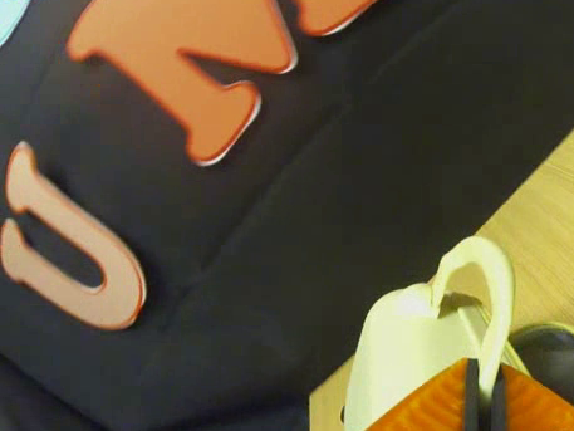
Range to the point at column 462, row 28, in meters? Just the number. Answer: 0.398
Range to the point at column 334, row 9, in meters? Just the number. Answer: 0.392
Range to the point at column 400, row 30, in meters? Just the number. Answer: 0.409
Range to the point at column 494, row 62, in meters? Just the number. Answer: 0.412
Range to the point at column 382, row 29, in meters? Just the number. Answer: 0.410
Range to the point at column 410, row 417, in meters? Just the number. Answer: 0.096
